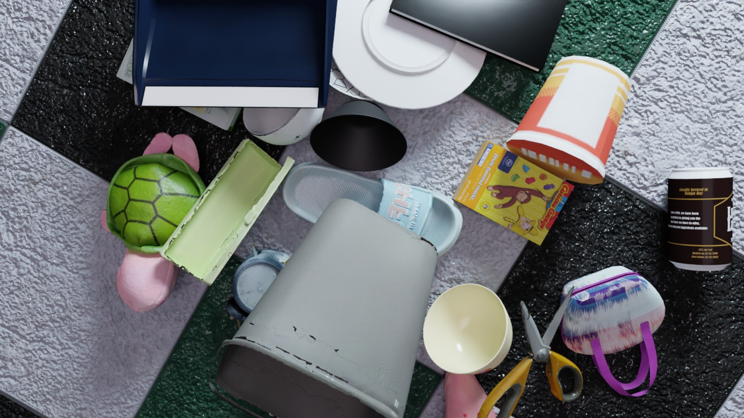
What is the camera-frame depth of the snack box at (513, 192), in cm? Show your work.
Opposite edges: (467, 169), (557, 216)
Real span across the line of sight ~ 13.5 cm
Span in the image = sqrt((557 - 467)**2 + (216 - 169)**2) = 102 px
Focal length ~ 530 px
Depth = focal length * real span / span in the image = 530 * 13.5 / 102 = 70.1 cm
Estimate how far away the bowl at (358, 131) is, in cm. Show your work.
Opposite edges: (309, 140), (406, 140)
Real span across the line of sight ~ 12.5 cm
Span in the image = 406 - 309 = 97 px
Depth = focal length * real span / span in the image = 530 * 12.5 / 97 = 68.3 cm
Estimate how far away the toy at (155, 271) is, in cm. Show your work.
Opposite edges: (167, 133), (131, 309)
Real span across the line of sight ~ 23.9 cm
Span in the image = sqrt((167 - 131)**2 + (309 - 133)**2) = 180 px
Depth = focal length * real span / span in the image = 530 * 23.9 / 180 = 70.4 cm
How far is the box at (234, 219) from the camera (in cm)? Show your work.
Opposite edges: (264, 151), (184, 269)
Real span across the line of sight ~ 18.2 cm
Span in the image = sqrt((264 - 184)**2 + (269 - 151)**2) = 143 px
Depth = focal length * real span / span in the image = 530 * 18.2 / 143 = 67.5 cm
